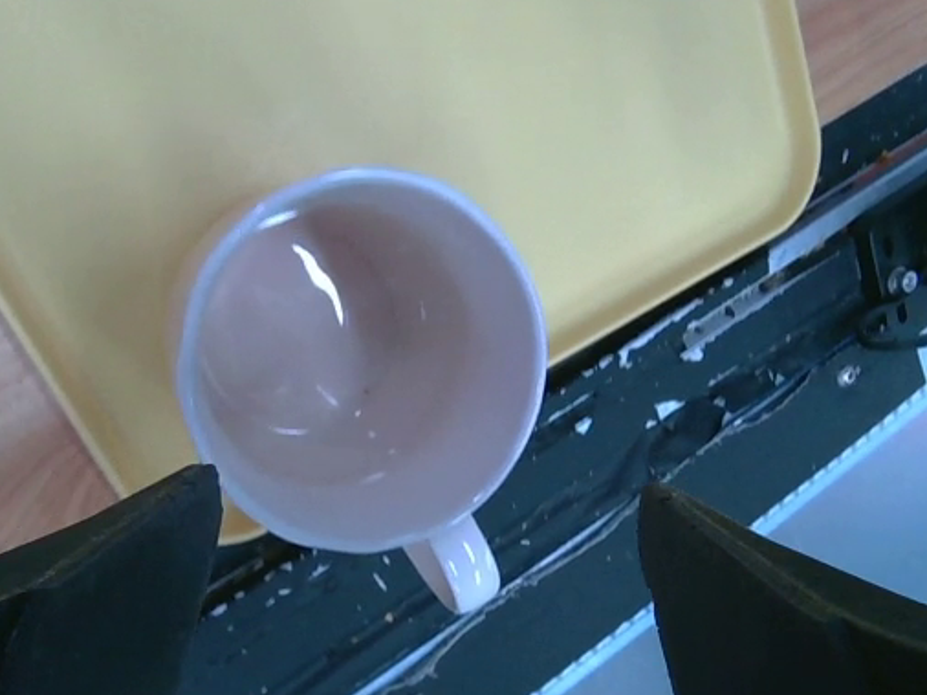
- the pink cup located at (363, 343) width estimate: 9 cm
- 3D dist the pink cup located at (363, 343) to the yellow tray located at (77, 109): 11 cm
- lens-to-pink cup located at (363, 343) distance: 24 cm
